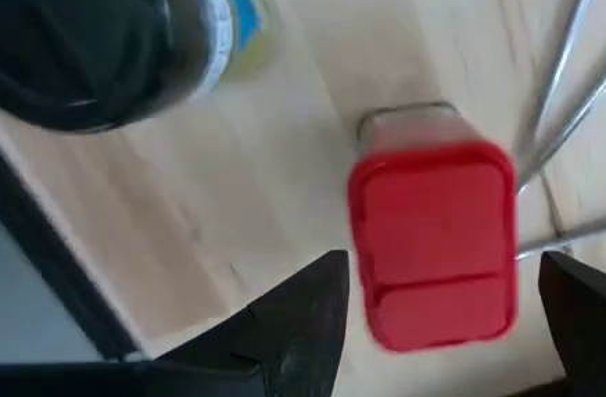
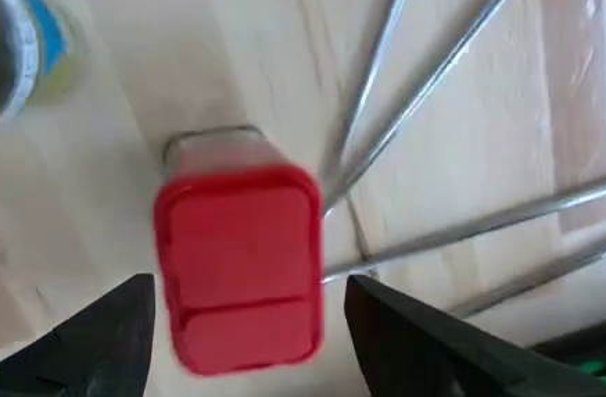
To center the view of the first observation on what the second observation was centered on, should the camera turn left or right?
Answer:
right
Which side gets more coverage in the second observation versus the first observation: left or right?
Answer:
right
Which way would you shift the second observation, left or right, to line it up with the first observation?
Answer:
right
